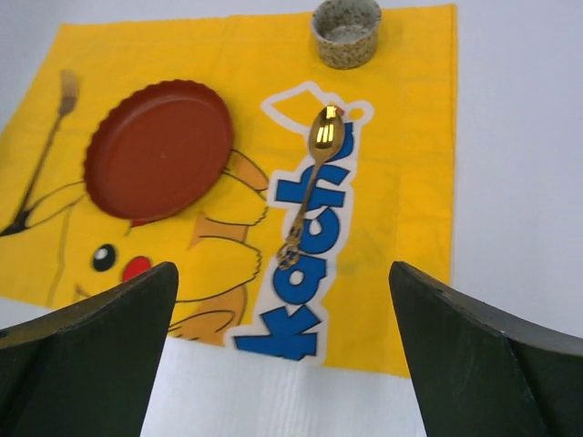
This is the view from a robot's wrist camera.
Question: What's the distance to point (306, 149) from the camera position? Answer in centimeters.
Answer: 35.8cm

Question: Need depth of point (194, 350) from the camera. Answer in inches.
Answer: 12.1in

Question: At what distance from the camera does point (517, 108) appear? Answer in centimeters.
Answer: 32.8cm

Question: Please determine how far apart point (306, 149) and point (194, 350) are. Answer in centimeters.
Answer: 21.4cm

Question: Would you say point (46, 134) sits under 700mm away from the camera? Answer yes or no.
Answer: yes

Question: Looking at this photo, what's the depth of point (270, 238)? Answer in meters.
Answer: 0.330m

